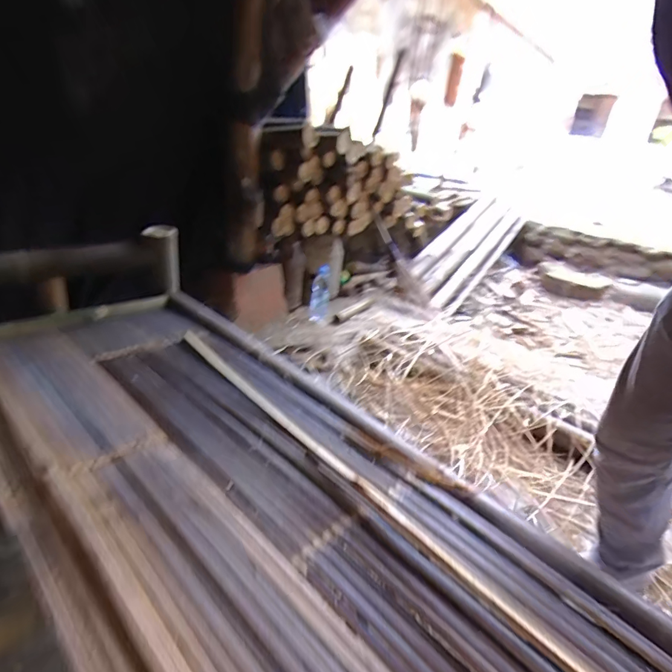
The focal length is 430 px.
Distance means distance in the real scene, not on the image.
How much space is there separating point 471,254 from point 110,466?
217.9cm

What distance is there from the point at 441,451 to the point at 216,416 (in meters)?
0.663

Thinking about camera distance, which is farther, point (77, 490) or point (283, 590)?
point (77, 490)

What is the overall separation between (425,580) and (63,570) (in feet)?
1.230

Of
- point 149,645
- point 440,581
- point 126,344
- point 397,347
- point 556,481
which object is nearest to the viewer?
point 149,645

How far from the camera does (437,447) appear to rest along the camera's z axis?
43.99 inches

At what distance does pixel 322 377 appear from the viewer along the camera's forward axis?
4.430 ft

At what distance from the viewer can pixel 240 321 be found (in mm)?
1520

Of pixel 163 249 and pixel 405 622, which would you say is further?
pixel 163 249

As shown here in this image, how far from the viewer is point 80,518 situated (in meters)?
0.466

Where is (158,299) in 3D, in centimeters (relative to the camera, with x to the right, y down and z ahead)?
(-42.9, -8.8, 102.7)

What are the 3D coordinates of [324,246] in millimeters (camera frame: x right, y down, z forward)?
(-47, -375, 1791)

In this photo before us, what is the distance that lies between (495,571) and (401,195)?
69.00 inches

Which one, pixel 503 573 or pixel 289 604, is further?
pixel 503 573

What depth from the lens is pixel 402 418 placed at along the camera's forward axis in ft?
3.984

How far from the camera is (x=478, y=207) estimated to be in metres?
2.633

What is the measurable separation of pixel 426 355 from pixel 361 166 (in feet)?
2.487

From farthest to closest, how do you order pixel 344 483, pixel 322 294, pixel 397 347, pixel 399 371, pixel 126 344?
pixel 322 294 → pixel 397 347 → pixel 399 371 → pixel 126 344 → pixel 344 483

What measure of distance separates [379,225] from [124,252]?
131.8 centimetres

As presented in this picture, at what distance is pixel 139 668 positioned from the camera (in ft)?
1.183

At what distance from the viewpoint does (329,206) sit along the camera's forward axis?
1622mm

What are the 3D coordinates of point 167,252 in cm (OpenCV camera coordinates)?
(-40.0, -19.9, 101.1)

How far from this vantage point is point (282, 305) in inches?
66.64
